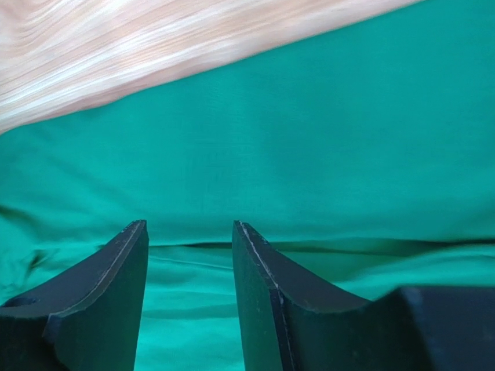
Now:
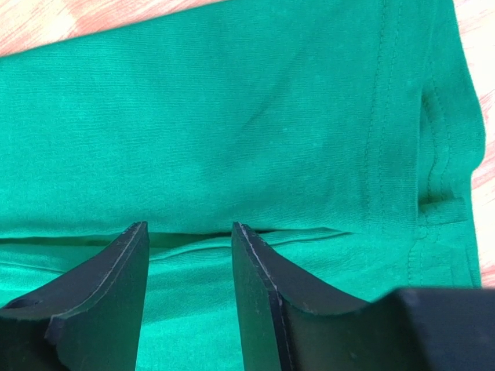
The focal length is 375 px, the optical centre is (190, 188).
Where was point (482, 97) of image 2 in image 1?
out of view
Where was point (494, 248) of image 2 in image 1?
out of view
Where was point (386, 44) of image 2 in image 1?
out of view
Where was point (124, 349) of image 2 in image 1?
on the gripper
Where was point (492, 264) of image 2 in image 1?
out of view
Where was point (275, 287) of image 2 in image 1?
on the gripper
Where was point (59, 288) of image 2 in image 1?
on the gripper
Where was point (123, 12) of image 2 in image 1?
out of view
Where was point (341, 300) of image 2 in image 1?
on the gripper
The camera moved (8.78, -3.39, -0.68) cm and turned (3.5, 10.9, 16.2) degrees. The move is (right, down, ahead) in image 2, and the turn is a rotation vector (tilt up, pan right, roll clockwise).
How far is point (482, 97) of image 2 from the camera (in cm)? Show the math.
Match in image 1: out of view, so can't triangulate
Depth by eye ≈ 17.5 cm
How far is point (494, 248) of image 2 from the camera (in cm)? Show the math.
Match in image 1: out of view, so can't triangulate
Depth by eye ≈ 18.9 cm
